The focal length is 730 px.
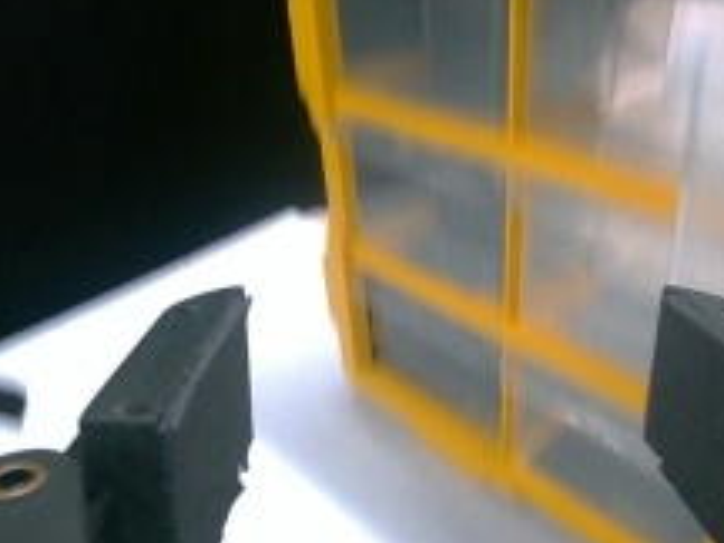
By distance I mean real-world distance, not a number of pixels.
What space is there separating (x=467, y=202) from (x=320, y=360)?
8.93 inches

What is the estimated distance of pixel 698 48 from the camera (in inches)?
9.47

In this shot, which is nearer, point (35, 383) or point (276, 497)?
point (276, 497)

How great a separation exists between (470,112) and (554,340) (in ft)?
0.374

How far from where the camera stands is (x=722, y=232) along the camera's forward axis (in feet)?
0.837

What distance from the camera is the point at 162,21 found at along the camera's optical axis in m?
1.333

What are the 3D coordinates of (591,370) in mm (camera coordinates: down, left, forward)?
(45, -105, 327)

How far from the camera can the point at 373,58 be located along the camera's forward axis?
0.370 metres

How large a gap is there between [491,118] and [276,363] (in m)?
0.287

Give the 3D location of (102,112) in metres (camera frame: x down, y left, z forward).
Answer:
(-0.281, 0.459, 1.316)

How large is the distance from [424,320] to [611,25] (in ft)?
0.647

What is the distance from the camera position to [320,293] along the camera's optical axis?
0.621 metres

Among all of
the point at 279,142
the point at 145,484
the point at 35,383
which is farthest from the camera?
the point at 279,142

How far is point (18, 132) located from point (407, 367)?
40.05 inches

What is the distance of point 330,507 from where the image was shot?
0.426 m

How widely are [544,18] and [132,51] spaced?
1.173m

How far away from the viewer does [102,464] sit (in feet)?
0.232

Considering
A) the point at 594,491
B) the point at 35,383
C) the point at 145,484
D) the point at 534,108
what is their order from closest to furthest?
the point at 145,484, the point at 534,108, the point at 594,491, the point at 35,383

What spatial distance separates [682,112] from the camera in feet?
0.836

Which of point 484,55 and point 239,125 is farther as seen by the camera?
point 239,125

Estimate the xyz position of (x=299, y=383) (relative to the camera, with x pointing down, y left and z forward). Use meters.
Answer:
(0.081, 0.044, 0.522)

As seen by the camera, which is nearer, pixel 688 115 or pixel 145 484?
pixel 145 484

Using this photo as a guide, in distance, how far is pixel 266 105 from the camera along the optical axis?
1534 millimetres
